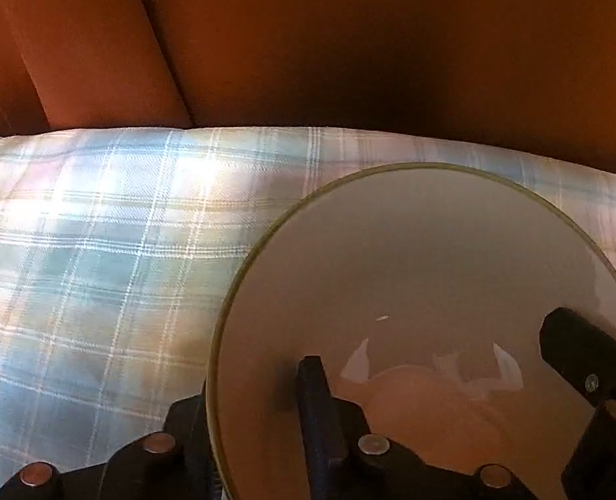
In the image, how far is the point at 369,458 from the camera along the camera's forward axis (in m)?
0.068

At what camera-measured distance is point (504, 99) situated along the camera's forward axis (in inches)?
8.18

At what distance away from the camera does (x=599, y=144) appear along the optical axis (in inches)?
8.60

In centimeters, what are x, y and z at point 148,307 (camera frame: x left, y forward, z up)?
(6.7, 16.1, -2.4)

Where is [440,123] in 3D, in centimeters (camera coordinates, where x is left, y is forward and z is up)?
(-8.1, 22.7, 7.6)

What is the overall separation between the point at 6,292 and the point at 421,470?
19.4 cm

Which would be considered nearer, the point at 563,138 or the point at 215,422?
the point at 215,422

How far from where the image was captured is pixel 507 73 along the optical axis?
0.630ft

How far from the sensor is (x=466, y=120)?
22.4 centimetres

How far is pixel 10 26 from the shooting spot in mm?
155

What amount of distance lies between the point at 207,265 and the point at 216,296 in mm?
16

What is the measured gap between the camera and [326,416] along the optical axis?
8.0cm

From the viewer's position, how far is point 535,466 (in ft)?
0.355

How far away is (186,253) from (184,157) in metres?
0.056

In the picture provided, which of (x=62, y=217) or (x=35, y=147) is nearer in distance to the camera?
(x=62, y=217)

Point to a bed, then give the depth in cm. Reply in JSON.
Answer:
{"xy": [7, 302], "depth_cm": 15.6}

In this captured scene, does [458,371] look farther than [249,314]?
Yes

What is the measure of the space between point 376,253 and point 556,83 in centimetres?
17.4
